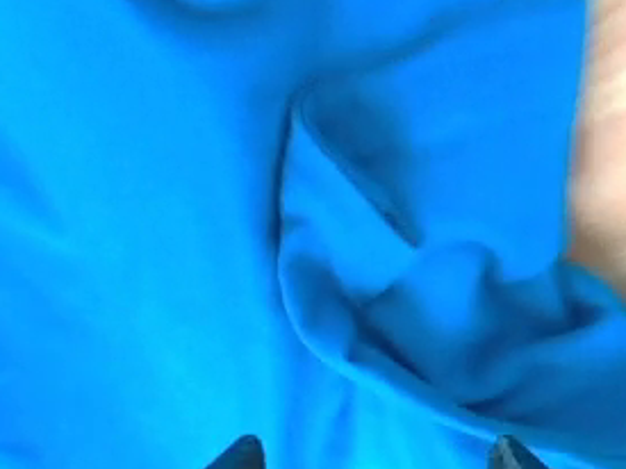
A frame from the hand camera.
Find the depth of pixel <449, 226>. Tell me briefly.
Relative to the camera, pixel <449, 226> sits at a depth of 22.0 cm.

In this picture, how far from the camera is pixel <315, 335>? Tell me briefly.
Seen from the camera, pixel <315, 335> lies at a depth of 23.0 cm.

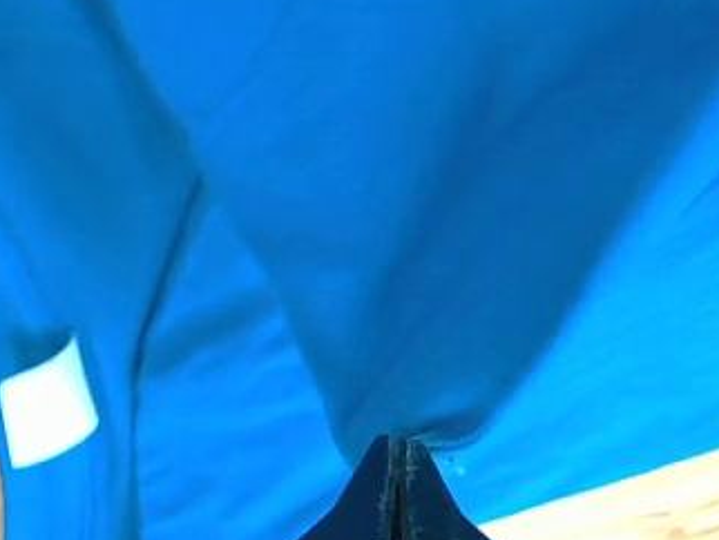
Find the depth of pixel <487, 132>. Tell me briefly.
Relative to the camera, pixel <487, 132> sits at a depth of 17.6 cm.

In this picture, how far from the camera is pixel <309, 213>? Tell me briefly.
Seen from the camera, pixel <309, 213> lies at a depth of 17.3 cm.

